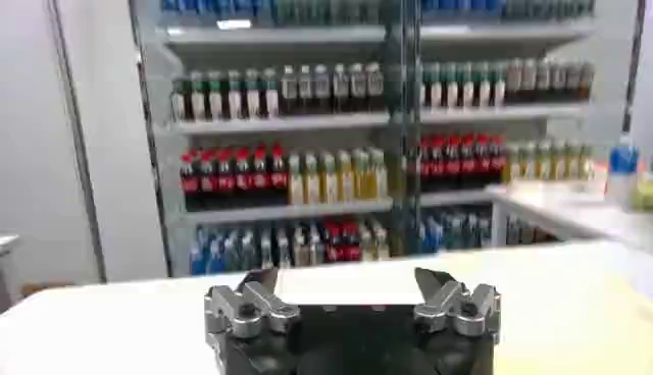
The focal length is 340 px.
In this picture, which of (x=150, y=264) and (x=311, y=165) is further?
(x=150, y=264)

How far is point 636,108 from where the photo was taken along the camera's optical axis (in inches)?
85.45

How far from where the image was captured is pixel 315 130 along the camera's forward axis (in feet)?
5.547

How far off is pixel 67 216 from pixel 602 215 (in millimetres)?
2437

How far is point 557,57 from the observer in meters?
1.717

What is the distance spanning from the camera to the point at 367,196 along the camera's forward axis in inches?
57.73

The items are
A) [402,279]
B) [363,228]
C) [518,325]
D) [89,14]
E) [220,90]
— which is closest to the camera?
[518,325]

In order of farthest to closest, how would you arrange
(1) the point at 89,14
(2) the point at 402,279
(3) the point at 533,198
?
(1) the point at 89,14, (3) the point at 533,198, (2) the point at 402,279

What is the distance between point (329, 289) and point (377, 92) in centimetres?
106.6

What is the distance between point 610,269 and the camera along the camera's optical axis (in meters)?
0.610

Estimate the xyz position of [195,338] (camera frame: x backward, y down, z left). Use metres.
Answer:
(-0.461, 0.202, 0.182)

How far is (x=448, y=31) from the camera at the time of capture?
1418mm

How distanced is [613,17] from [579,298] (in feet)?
5.139

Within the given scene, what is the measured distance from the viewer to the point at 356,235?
1.472 meters

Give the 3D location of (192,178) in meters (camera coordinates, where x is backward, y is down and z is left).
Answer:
(-1.356, -0.054, 0.546)

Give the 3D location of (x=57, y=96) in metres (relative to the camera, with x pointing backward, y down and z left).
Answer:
(-1.794, -0.515, 1.450)

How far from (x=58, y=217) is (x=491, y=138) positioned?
234.3 cm

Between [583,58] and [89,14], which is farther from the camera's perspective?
[89,14]

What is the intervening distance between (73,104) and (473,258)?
208.9cm

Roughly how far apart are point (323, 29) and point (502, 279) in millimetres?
1178

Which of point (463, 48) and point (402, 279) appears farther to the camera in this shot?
point (463, 48)

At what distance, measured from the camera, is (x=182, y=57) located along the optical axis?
5.128 feet

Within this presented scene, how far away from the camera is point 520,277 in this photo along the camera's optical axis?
1.944 feet
